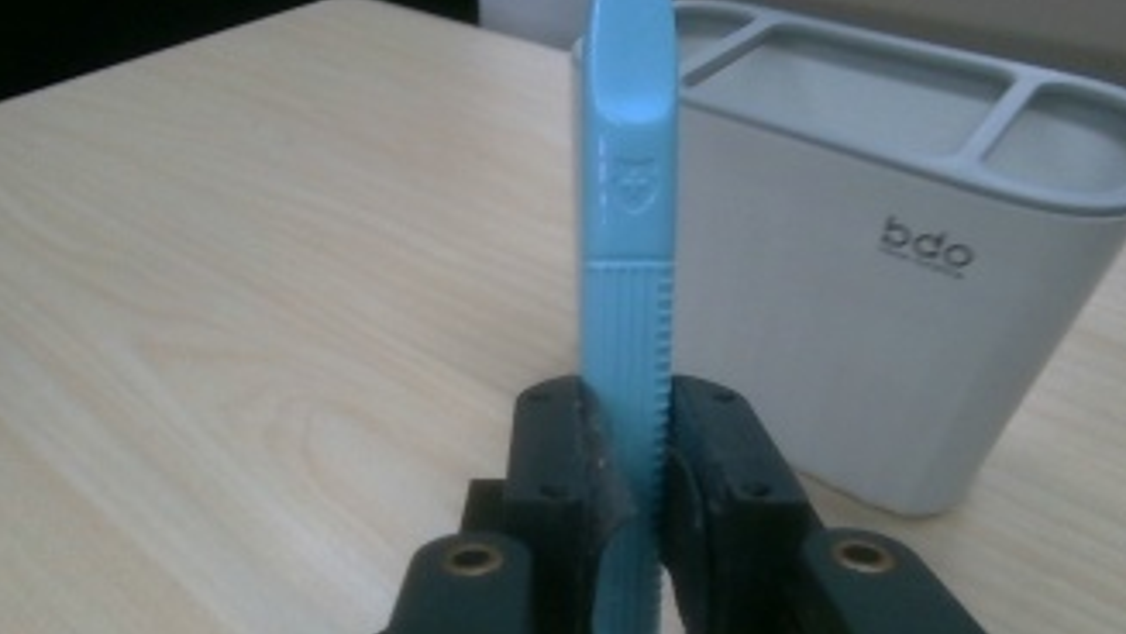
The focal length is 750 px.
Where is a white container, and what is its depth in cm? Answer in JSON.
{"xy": [921, 180], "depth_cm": 16.4}
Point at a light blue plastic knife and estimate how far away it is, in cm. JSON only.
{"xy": [631, 67], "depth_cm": 8.2}
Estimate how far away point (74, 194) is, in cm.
38.1
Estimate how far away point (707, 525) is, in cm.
7.8
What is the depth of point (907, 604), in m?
0.064
